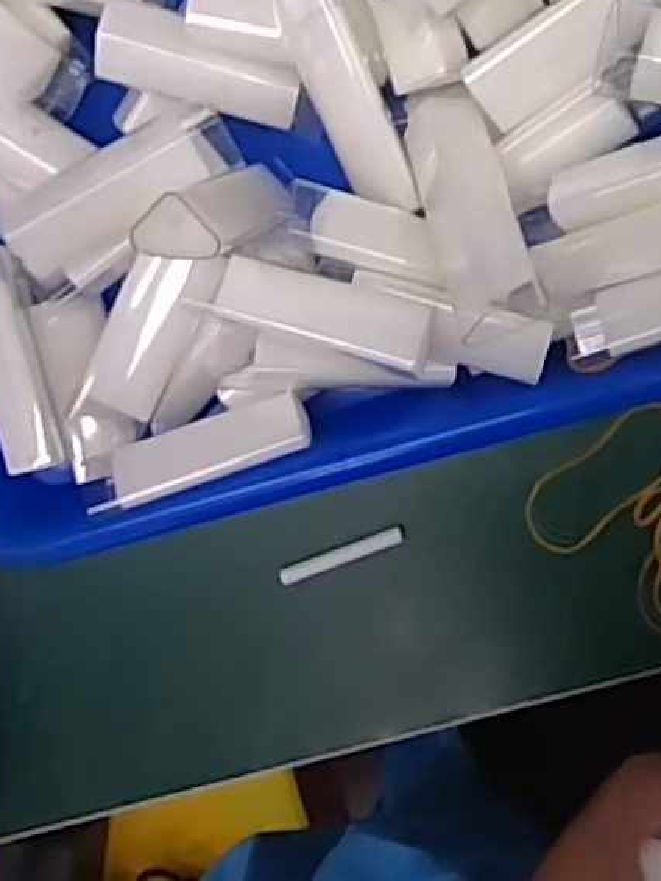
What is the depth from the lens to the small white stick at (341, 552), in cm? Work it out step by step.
Edges: (278, 580), (404, 532)
Real size across the view: about 4.2 cm
Size in pixels = sqrt((404 - 278)^2 + (580 - 532)^2) = 135 px
Focal length: about 960 px
Depth = focal length * real size / size in pixels = 960 * 4.2 / 135 = 29.9 cm
